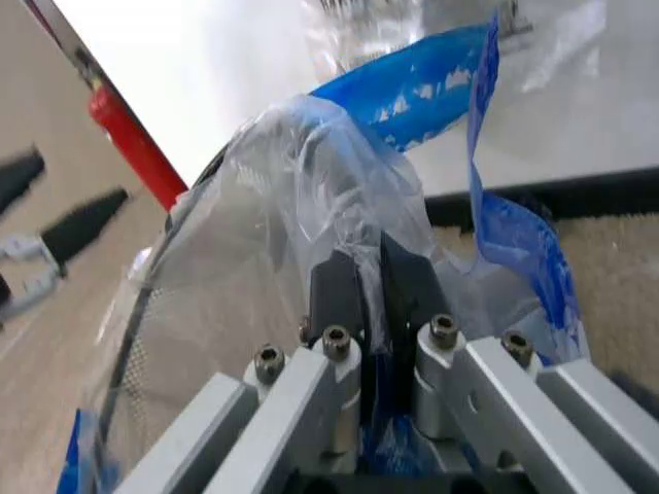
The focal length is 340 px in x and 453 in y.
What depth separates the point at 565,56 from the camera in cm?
30.2

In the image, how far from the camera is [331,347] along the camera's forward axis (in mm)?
86

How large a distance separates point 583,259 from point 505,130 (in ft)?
0.520

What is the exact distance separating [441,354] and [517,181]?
0.445m

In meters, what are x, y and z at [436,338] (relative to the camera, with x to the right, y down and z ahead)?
(0.030, 0.017, 0.089)

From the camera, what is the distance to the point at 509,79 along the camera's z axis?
1.090ft

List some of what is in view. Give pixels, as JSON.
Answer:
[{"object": "blue handle", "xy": [432, 77]}]

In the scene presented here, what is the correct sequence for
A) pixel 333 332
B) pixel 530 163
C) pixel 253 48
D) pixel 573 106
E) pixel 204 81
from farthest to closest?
pixel 204 81
pixel 253 48
pixel 530 163
pixel 573 106
pixel 333 332

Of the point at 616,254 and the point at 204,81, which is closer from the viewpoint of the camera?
the point at 616,254

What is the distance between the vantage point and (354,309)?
0.099m

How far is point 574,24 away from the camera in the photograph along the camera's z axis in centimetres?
29.1

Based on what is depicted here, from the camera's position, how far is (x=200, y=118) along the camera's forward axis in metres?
0.706

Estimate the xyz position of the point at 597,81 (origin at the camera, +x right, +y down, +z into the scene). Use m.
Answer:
(0.284, -0.132, 0.344)

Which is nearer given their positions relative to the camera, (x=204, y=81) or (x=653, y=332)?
(x=653, y=332)

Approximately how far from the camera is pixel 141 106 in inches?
30.84

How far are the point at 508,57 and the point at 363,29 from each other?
0.146 metres

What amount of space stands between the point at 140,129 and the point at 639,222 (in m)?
1.001

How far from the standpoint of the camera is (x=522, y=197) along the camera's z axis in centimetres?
45.9
